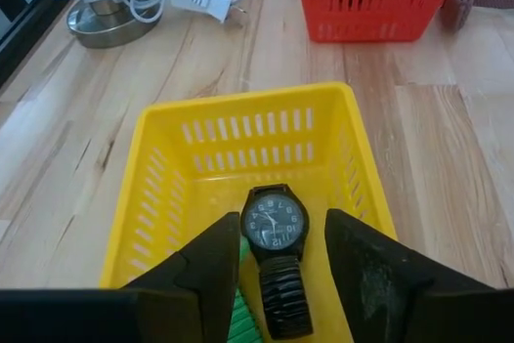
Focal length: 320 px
If the end effector should aim straight at the black wristwatch at [275, 247], what in-plane move is needed (cm)? Count right and up as positive. -0.1, -3.6
What's the along-axis gap between the gripper tips and the black wristwatch at [275, 247] (cm)? 4.0
